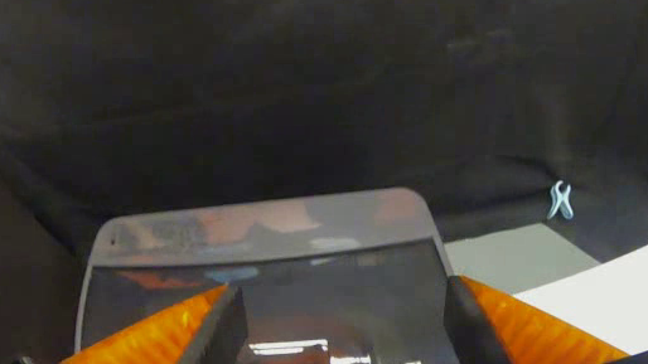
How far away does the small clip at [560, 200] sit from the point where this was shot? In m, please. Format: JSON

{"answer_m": 1.199}

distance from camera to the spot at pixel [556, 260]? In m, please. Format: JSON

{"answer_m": 1.246}

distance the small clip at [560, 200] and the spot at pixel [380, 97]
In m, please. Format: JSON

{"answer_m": 0.814}

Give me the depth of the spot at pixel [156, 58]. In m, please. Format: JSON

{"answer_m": 0.679}

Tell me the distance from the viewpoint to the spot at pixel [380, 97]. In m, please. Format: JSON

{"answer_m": 0.812}

